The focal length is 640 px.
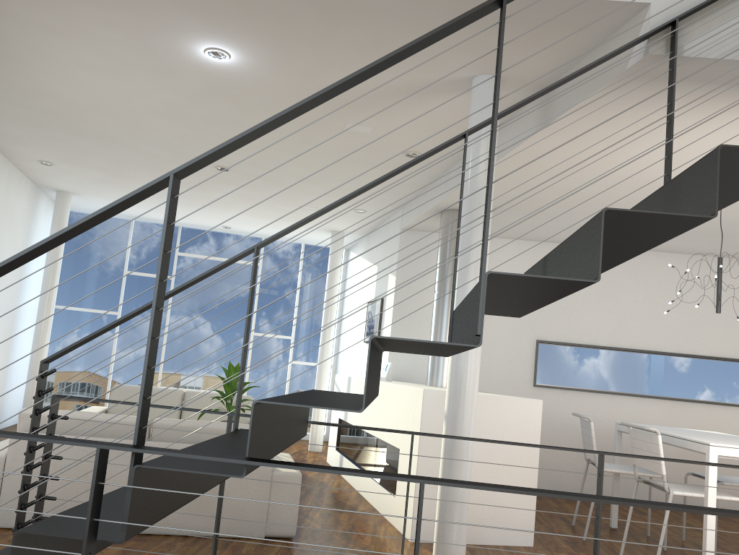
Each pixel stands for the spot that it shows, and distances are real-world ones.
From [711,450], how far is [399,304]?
3.00m

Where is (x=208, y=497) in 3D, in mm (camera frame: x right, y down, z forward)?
(-820, 1036, 3266)

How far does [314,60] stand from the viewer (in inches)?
124

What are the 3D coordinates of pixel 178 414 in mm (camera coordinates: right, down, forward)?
(-1736, 1091, 5817)

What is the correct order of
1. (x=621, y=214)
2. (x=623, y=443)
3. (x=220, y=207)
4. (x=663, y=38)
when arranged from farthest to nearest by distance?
(x=220, y=207)
(x=623, y=443)
(x=663, y=38)
(x=621, y=214)

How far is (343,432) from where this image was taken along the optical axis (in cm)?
571

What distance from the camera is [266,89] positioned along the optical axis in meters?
3.56

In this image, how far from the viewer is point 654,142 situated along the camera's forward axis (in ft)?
10.6

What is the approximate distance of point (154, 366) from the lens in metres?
1.46

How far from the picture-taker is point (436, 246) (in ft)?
18.9

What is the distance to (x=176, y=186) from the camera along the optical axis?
1511 mm

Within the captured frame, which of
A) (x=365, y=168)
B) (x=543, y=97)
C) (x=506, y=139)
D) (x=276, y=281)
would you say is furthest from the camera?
(x=276, y=281)

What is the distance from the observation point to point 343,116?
384cm

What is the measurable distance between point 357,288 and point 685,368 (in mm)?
3448

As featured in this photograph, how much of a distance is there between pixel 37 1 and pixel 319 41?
4.15 feet

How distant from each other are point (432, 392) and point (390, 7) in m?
2.03

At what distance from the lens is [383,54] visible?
3036mm

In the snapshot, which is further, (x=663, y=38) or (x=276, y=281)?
(x=276, y=281)

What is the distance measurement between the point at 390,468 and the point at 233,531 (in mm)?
1178

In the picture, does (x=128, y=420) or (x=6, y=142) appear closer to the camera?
(x=128, y=420)

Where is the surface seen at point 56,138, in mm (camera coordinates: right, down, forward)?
(-2345, -1167, 4796)

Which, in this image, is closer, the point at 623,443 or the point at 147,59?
the point at 147,59

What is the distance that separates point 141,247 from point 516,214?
4.71m
